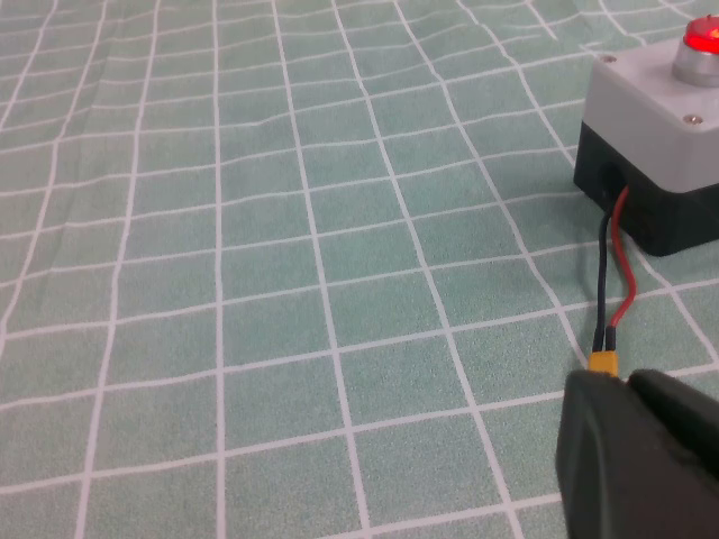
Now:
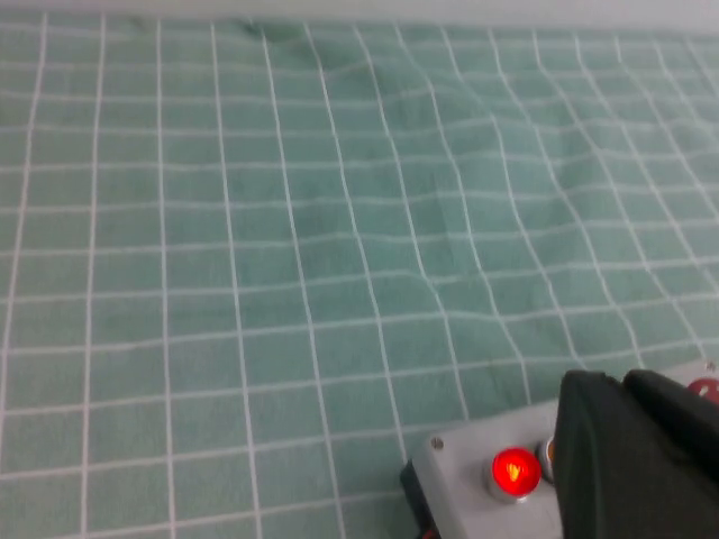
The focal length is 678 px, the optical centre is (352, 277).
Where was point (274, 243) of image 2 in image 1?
[394, 47]
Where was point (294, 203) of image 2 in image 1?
[411, 23]
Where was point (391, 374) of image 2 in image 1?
[542, 108]
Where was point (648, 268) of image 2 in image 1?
out of view
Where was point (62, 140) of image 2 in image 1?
[185, 20]
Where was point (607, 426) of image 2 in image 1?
on the gripper
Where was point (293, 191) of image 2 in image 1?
[408, 16]
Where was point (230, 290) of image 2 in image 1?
[353, 79]
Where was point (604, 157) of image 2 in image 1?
out of view
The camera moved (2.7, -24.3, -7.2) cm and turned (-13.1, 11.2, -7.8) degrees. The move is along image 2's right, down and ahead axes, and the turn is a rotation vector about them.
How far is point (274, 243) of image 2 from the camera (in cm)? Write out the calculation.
In image 1: (394, 47)
Lens distortion: small
With the camera's turn undone = (394, 47) rotated by (13.1, -11.2, 7.8) degrees = (304, -145)
Parallax in y = -145 - 243 = -388 px
Pixels from centre = -145 - 277 = -422 px
Depth = (focal length * move down - pixels from centre * move ahead) / parallax = (678 * (-24.3) - (-422) * (-7.2)) / (-388) = (-16475.4 - 3038.4) / (-388) = -19513.8 / (-388) = 50.3 cm
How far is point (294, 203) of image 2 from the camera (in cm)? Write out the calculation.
In image 1: (411, 23)
Lens distortion: small
With the camera's turn undone = (411, 23) rotated by (13.1, -11.2, 7.8) degrees = (327, -170)
Parallax in y = -170 - 203 = -373 px
Pixels from centre = -170 - 277 = -447 px
Depth = (focal length * move down - pixels from centre * move ahead) / parallax = (678 * (-24.3) - (-447) * (-7.2)) / (-373) = (-16475.4 - 3218.4) / (-373) = -19693.8 / (-373) = 52.8 cm
